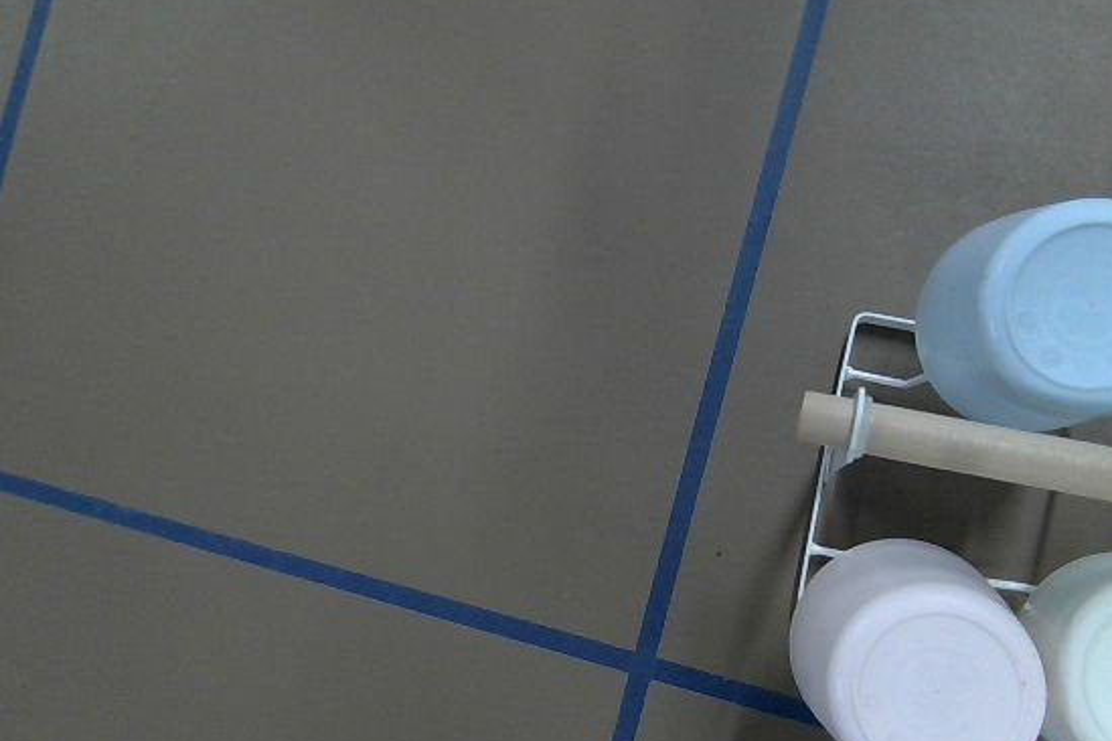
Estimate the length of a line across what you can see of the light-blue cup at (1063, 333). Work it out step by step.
Actual size ≈ 5.8 cm
Opposite edges: (1033, 209), (1085, 419)
Apparent size = sqrt((1085 - 1033)^2 + (419 - 209)^2) = 216 px
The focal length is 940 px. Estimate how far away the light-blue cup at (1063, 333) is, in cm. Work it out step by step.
Depth = focal length * actual size / apparent size = 940 * 5.8 / 216 = 25.2 cm
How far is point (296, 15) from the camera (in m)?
0.469
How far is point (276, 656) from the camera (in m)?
0.445
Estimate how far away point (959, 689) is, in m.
0.247
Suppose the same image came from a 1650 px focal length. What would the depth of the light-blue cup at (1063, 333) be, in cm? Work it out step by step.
Depth = focal length * actual size / apparent size = 1650 * 5.8 / 216 = 44.3 cm
